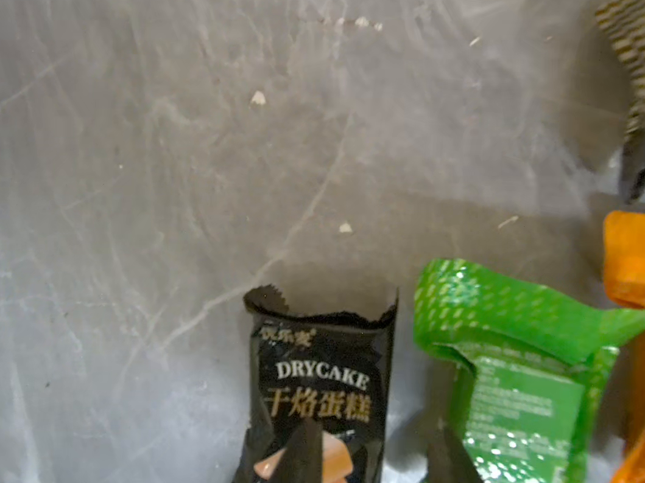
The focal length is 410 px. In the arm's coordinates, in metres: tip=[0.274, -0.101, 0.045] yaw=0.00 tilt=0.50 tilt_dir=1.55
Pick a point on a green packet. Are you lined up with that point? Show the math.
Green packet: pixel (516, 390)
Spot straight below the gripper: (367, 402)
Error right in the picture ≈ 0.044 m
Error up in the picture ≈ 0.004 m
Picture right, in the arm's axes = (cos(yaw), sin(yaw)) = (cos(0.00), sin(0.00)) = (1.000, 0.000)
Picture up, in the arm's axes = (-sin(yaw), cos(yaw)) = (0.000, 1.000)
Move = error right · picture right + error up · picture up = 0.044 · (1.000, 0.000) + 0.004 · (0.000, 1.000) = (0.044, 0.004) m
Target = tip + move = (0.274, -0.101) + (0.044, 0.004) = (0.318, -0.097) m
Distance to move = √(0.044² + 0.004²) = 0.044 m
Lined up (within 0.02 m)? 0.044 ≥ 0.02, so no
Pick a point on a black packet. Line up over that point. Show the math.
Black packet: pixel (326, 390)
Spot straight below the gripper: (367, 402)
Error right in the picture ≈ -0.012 m
Error up in the picture ≈ 0.003 m
Picture right, in the arm's axes = (cos(yaw), sin(yaw)) = (cos(0.00), sin(0.00)) = (1.000, 0.000)
Picture up, in the arm's axes = (-sin(yaw), cos(yaw)) = (0.000, 1.000)
Move = error right · picture right + error up · picture up = -0.012 · (1.000, 0.000) + 0.003 · (0.000, 1.000) = (-0.012, 0.003) m
Target = tip + move = (0.274, -0.101) + (-0.012, 0.003) = (0.262, -0.098) m
Distance to move = √((-0.012)² + 0.003²) = 0.012 m
Lined up before moving (within 0.02 m)? 0.012 < 0.02, so yes
